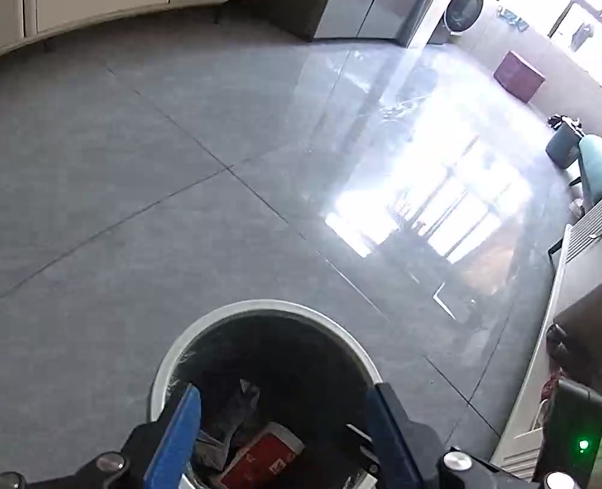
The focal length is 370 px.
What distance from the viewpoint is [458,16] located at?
242.7cm

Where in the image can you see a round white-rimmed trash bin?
[168, 370]

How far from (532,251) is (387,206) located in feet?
2.21

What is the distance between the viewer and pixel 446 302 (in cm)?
87.3

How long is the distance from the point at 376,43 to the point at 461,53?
1.53m

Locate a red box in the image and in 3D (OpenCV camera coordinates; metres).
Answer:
[261,456], at (-0.052, 0.282, 0.433)

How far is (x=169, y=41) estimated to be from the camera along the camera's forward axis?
1.29 metres

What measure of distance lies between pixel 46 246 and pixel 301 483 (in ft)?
2.10

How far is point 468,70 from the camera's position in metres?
2.59

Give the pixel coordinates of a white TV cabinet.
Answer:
[48, 9]

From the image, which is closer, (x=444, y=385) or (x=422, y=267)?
(x=444, y=385)

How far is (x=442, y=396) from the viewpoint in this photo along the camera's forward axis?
704 mm

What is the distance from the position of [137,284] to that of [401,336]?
21.83 inches

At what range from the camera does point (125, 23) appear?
131.8cm

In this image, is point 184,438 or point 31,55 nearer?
point 184,438

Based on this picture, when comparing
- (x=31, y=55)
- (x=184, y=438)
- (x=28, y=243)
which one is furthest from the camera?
(x=31, y=55)

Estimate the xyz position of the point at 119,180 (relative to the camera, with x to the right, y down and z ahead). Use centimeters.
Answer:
(-41.7, -16.1, 78.0)

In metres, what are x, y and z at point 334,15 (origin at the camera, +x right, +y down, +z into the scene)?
(0.172, -1.139, 1.567)

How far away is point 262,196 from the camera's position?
88.0cm

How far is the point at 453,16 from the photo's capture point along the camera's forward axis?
2.41 metres
